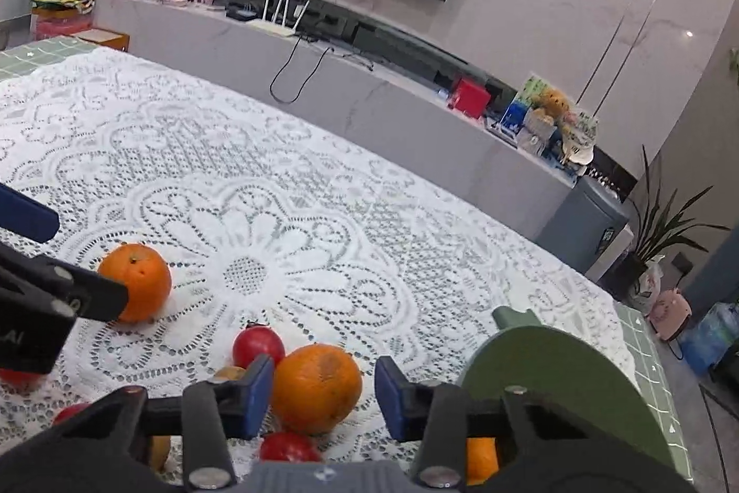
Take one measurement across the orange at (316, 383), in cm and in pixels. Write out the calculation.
Real size ≈ 4.4 cm
Opposite edges: (310, 433), (322, 344)
Size in pixels = √((322 − 310)² + (433 − 344)²) = 90 px
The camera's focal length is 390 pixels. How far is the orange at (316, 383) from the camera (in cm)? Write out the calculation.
Distance = focal length × real size ÷ size in pixels = 390 × 4.4 ÷ 90 = 19.1 cm
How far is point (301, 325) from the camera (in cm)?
25.2
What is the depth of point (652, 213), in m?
1.30
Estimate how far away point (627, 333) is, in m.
0.42
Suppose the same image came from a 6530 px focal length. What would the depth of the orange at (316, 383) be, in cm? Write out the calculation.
Distance = focal length × real size ÷ size in pixels = 6530 × 4.4 ÷ 90 = 319.2 cm
